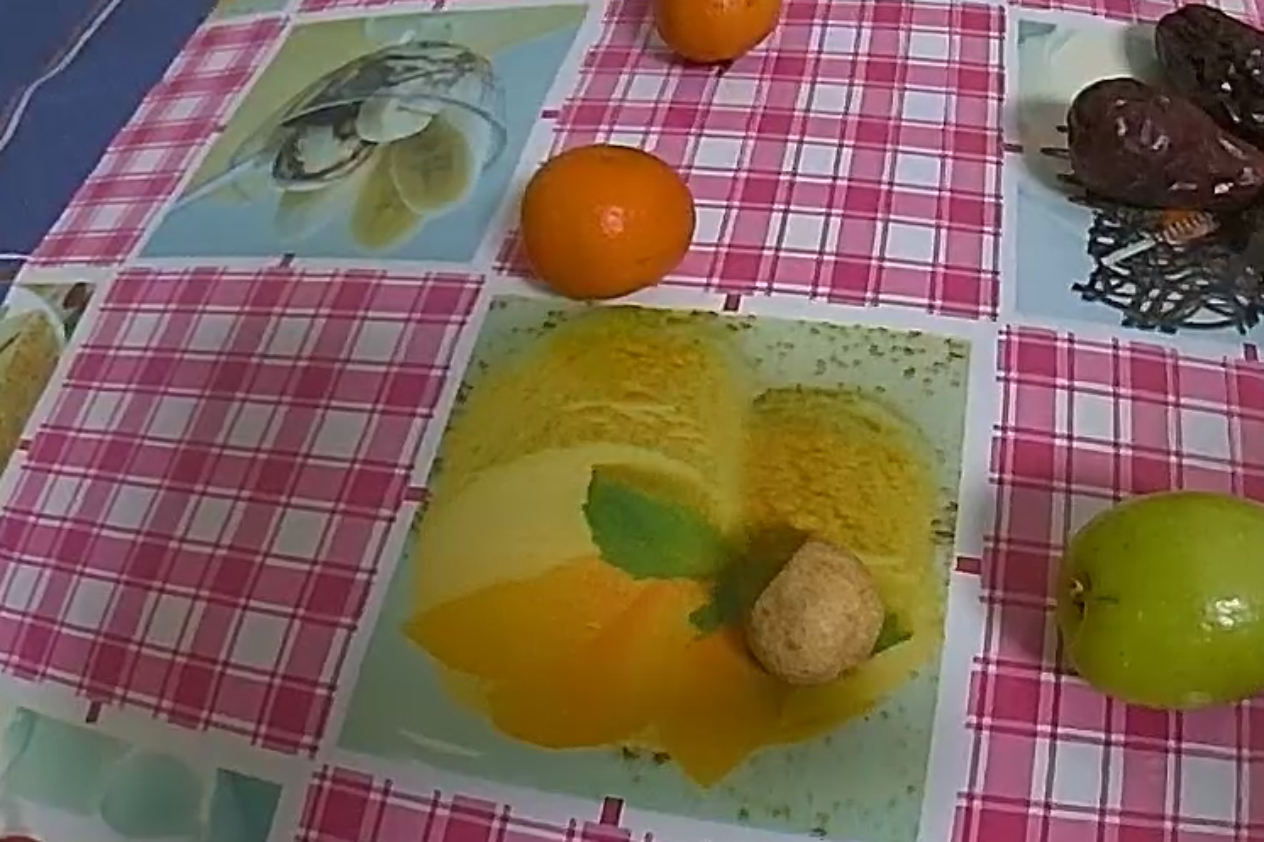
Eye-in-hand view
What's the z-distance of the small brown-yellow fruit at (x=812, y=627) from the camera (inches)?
Depth: 7.2in.
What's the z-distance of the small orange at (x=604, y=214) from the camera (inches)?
Depth: 8.5in.
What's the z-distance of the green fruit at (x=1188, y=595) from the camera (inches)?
Depth: 6.2in.
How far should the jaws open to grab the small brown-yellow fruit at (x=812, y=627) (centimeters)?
It's about 2.2cm across.
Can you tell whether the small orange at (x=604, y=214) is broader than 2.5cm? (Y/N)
Y
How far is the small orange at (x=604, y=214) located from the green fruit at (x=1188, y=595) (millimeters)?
Somewhere around 142mm.
